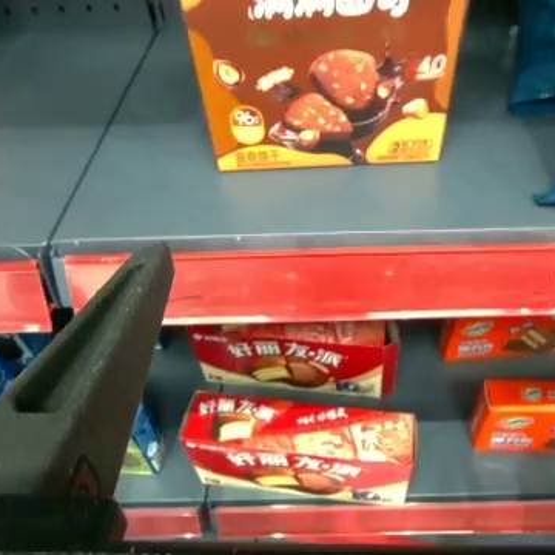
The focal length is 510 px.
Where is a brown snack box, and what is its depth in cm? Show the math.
Pixel: (276, 444)
Edge pixels: (180, 435), (413, 461)
Size in the image = √((413 − 180)² + (461 − 435)²) = 234 px
Physical size ≈ 23.2 cm
Depth = focal length × physical size ÷ size in the image = 510 × 23.2 ÷ 234 = 50.6 cm
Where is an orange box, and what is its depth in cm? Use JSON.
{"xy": [537, 415], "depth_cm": 53.5}
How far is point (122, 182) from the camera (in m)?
0.30
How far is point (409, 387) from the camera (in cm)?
64.9
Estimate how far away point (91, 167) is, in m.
0.31
